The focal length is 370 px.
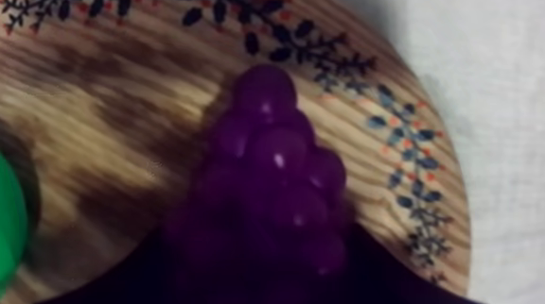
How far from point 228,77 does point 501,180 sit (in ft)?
0.427

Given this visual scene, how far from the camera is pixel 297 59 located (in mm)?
120

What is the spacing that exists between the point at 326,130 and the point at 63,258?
4.59 inches

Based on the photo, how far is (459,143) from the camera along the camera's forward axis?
0.143 metres

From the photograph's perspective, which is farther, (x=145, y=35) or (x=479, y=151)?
(x=479, y=151)

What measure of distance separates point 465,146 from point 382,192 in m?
0.048

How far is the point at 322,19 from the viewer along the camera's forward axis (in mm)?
118

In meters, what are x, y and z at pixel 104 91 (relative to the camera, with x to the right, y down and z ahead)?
(-0.059, -0.022, 0.120)

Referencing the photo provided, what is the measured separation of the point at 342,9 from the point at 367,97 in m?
0.032

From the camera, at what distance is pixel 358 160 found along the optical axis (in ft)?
0.420

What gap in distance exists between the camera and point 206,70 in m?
0.120

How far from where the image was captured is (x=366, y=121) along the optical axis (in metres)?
0.125

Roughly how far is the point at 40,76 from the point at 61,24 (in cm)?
2.1

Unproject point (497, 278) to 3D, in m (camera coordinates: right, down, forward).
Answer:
(0.116, 0.065, 0.156)

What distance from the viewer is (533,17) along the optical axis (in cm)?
13.9

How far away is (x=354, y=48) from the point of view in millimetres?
120

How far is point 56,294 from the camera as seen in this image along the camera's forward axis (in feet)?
0.432

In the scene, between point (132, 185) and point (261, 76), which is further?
point (132, 185)

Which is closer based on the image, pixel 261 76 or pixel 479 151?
pixel 261 76

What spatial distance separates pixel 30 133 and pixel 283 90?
0.098 meters

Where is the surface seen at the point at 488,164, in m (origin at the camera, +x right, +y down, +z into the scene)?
(0.098, 0.006, 0.146)
